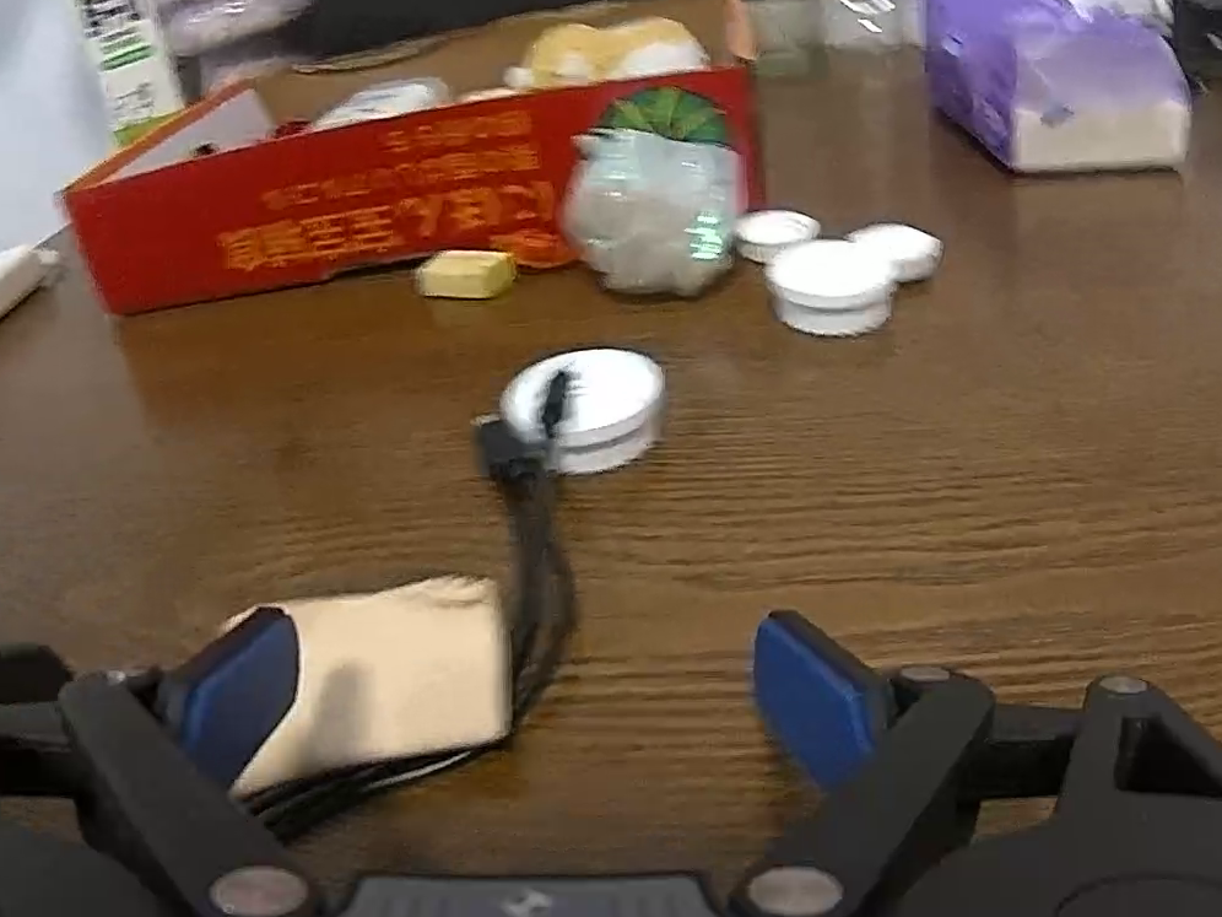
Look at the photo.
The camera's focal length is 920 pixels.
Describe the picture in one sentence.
A gripper with blue pads reaches over a cluttered table holding a red box, round white lids or containers, a black cable, a beige item and a purple pack.
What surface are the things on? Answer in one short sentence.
They are on a brown wood-grain tabletop.
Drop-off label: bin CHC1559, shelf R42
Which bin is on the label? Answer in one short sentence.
The bin is CHC1559.
Jaw opening for the round white tin at pixel (591, 402) (centimeters)? A rough figure will do. Spell it out.
four centimetres
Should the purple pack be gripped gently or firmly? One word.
Gently
